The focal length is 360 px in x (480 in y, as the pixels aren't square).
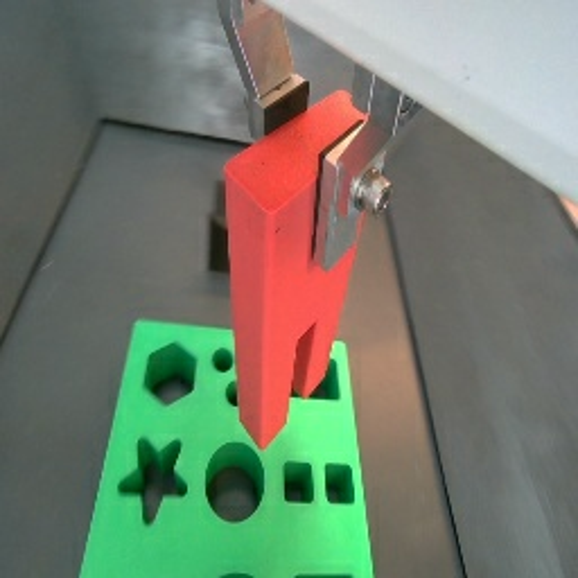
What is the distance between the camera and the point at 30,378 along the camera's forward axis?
0.371 metres

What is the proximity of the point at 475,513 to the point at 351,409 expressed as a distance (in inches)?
5.98

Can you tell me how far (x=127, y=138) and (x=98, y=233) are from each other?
0.171m

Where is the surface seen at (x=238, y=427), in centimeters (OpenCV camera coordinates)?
(-4.2, 9.6, 33.3)

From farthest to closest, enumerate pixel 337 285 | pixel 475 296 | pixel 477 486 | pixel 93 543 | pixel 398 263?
pixel 398 263, pixel 475 296, pixel 477 486, pixel 93 543, pixel 337 285

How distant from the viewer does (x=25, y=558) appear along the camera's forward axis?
0.977 ft

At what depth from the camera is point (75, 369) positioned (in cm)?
38.4

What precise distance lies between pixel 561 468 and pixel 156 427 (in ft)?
1.259

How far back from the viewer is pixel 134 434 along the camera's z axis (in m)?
0.314

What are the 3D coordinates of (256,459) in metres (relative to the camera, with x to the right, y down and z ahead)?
(-0.024, 0.118, 0.329)

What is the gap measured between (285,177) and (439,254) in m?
0.458

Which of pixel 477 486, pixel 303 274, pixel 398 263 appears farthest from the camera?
pixel 398 263

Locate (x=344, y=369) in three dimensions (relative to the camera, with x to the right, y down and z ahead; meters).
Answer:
(0.067, 0.063, 0.385)

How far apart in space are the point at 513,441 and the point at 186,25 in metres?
0.653

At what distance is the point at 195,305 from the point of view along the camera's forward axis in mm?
452

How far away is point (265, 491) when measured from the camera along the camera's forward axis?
1.017 ft

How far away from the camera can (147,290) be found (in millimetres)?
450

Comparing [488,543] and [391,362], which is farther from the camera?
[391,362]

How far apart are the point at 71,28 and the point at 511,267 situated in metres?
0.716

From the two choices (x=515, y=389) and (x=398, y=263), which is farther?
(x=398, y=263)

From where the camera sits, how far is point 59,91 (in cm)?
52.6

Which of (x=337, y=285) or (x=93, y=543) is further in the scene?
(x=93, y=543)

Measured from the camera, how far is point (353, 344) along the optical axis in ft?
1.527
